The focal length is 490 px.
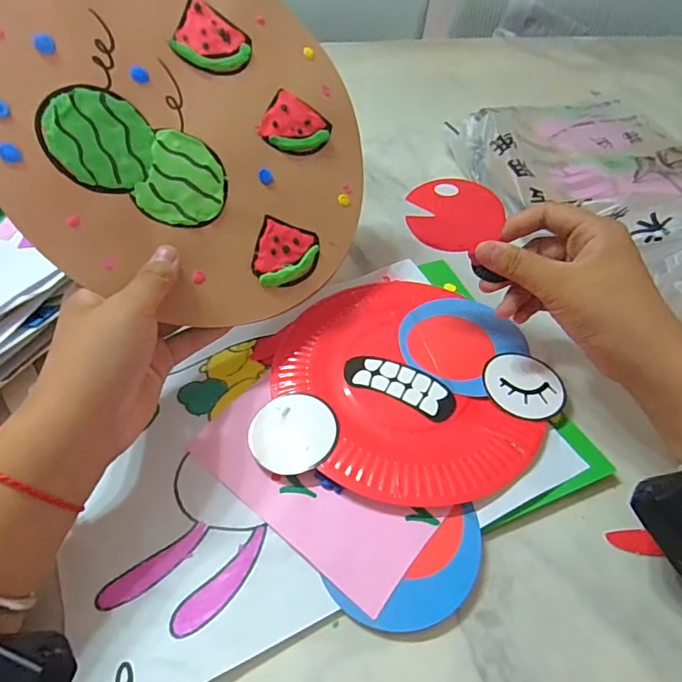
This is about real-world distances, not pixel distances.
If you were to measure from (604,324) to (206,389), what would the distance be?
0.247 m

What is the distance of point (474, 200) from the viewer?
318mm

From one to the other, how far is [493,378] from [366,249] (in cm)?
16.2

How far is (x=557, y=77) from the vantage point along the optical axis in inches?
25.78

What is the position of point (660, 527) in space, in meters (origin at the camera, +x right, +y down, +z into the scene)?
(0.156, 0.091, 0.237)

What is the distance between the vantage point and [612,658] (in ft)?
0.785

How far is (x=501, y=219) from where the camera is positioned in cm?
31.7

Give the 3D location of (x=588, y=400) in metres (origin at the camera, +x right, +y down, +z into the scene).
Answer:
(0.169, 0.041, 0.332)

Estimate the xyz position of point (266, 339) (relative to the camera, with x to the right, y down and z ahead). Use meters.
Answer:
(-0.054, -0.001, 0.351)

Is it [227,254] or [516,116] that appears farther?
[516,116]

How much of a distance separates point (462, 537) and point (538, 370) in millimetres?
133

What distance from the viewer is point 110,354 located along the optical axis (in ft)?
0.771

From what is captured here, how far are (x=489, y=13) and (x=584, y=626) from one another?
101.3 cm

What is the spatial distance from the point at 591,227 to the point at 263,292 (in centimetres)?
20.5

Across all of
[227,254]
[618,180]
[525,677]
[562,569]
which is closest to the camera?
[525,677]

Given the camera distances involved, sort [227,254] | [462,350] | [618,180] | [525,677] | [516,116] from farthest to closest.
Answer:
1. [516,116]
2. [618,180]
3. [462,350]
4. [227,254]
5. [525,677]

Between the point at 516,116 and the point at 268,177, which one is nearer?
the point at 268,177

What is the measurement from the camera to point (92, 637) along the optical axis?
0.235m

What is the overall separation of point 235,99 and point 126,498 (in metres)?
0.261

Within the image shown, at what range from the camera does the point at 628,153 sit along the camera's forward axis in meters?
0.475

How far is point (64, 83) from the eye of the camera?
0.869 feet

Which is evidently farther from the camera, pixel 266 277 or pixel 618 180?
pixel 618 180

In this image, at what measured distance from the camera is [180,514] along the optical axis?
0.275m
